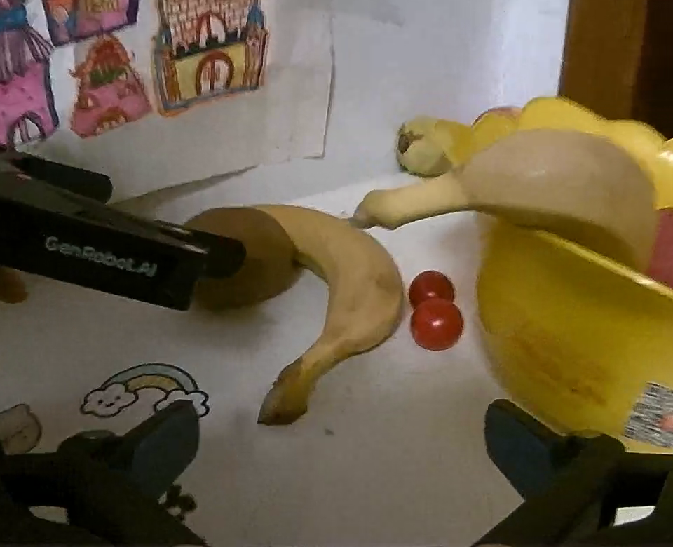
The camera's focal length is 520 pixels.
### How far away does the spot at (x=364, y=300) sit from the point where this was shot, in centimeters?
In camera coordinates, the spot at (x=364, y=300) has a depth of 24.5 cm.

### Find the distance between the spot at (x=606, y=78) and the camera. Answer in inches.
In camera coordinates, the spot at (x=606, y=78) has a depth of 16.2 in.

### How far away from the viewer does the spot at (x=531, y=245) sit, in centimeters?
The camera sees the spot at (x=531, y=245) at a depth of 15.3 cm.

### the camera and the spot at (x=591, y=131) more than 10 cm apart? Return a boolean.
true

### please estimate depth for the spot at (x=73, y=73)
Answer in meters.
In this image, the depth of the spot at (x=73, y=73) is roughly 0.254 m.

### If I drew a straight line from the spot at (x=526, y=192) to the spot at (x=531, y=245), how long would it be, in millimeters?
The distance from the spot at (x=526, y=192) to the spot at (x=531, y=245) is 26 mm.

